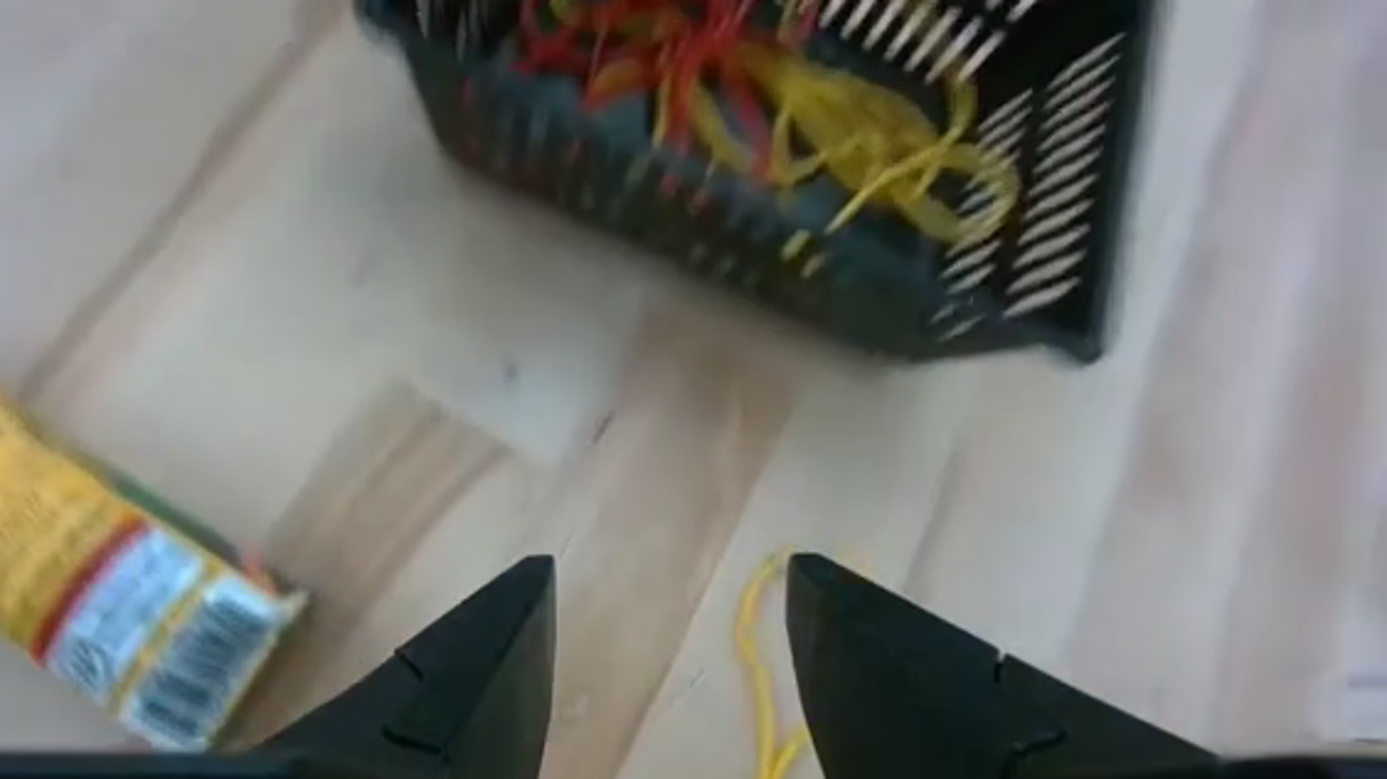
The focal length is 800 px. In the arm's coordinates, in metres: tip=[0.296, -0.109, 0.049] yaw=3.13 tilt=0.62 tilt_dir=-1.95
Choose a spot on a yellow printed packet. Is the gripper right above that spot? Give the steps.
Yellow printed packet: pixel (23, 565)
Going straight down, the gripper lands at: (575, 598)
Gap right in the image ~ -0.099 m
Gap up in the image ~ 0.004 m
Image right, in the arm's axes = (cos(yaw), sin(yaw)) = (cos(3.13), sin(3.13)) = (-1.000, 0.012)
Image up, in the arm's axes = (-sin(yaw), cos(yaw)) = (-0.012, -1.000)
Move = gap right * image right + gap up * image up = -0.099 * (-1.000, 0.012) + 0.004 * (-0.012, -1.000) = (0.099, -0.005) m
Goal = tip + move = (0.296, -0.109) + (0.099, -0.005) = (0.395, -0.114) m
Length of the move = sqrt(0.099**2 + (-0.005)**2) = 0.099 m
Lined up (within 0.02 m)? 0.099 >= 0.02, so no
